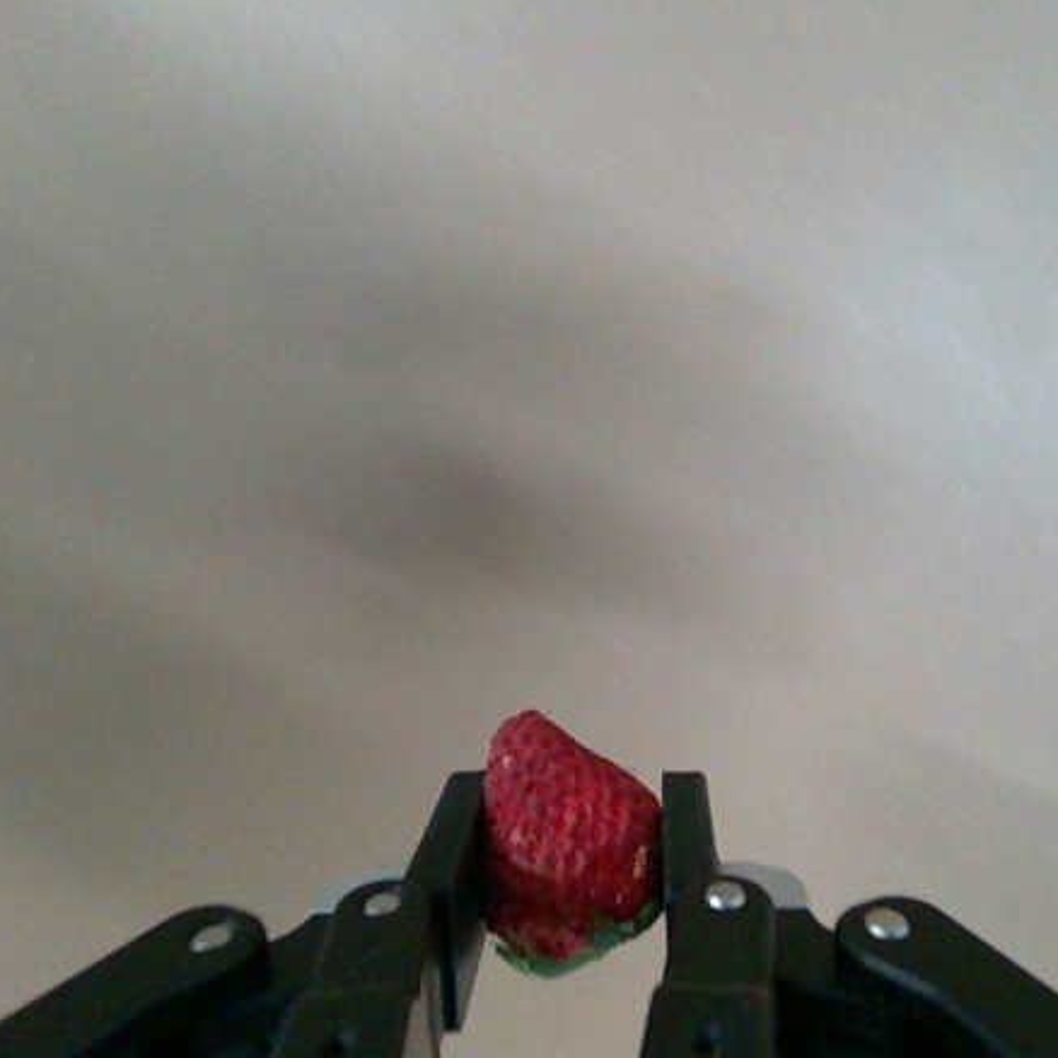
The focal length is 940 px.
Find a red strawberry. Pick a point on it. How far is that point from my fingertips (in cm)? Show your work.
Where the fingertips would meet: pixel (577, 822), depth ~ 16.4 cm
Red strawberry: pixel (566, 836), depth ~ 13.3 cm
Ahead = object depth - fingertip depth = 13.3 - 16.4 = -3.1 cm
Right of the fingertips ~ 0.0 cm
Down from the fingertips ~ -0.9 cm
Straight-line distance = sqrt(ahead**2 + right**2 + down**2) = sqrt((-3.1)**2 + 0.0**2 + (-0.9)**2) = 3.2 cm
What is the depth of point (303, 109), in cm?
26.9
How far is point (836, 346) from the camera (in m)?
0.263
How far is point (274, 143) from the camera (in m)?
0.271
